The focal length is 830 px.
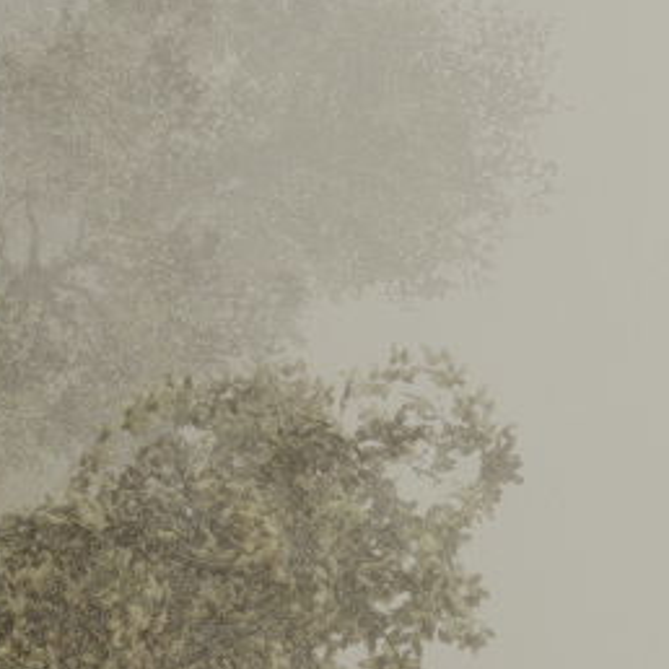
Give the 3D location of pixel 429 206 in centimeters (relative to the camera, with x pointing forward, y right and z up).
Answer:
(2009, 232, 309)

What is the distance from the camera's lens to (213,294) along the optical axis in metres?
19.8

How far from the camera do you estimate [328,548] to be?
26.0 feet

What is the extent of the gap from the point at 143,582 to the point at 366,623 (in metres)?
2.22

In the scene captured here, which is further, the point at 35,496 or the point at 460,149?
the point at 35,496

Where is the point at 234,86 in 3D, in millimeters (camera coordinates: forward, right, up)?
(20349, -2360, 5939)

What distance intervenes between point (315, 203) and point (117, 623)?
14.9 meters

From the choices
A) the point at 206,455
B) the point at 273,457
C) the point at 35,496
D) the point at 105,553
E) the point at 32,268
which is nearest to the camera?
the point at 273,457

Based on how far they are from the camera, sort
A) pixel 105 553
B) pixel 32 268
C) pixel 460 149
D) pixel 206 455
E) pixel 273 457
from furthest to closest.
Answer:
pixel 460 149 → pixel 32 268 → pixel 206 455 → pixel 105 553 → pixel 273 457

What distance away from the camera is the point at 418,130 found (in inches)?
819

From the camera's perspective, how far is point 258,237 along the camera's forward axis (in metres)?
24.5

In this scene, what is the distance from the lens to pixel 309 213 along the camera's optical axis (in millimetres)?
20915

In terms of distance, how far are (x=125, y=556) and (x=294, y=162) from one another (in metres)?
15.4

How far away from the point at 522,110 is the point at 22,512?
569 inches

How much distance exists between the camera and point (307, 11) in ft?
64.4

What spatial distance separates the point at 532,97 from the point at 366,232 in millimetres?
5661

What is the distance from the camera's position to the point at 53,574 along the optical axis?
300 inches

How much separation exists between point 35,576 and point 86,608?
54cm

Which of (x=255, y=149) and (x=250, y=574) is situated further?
(x=255, y=149)

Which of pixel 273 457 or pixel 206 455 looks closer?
pixel 273 457

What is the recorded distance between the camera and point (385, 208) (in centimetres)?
2097

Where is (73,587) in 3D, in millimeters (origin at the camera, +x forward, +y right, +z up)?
(8162, -2527, -2473)

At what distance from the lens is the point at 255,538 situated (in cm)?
700
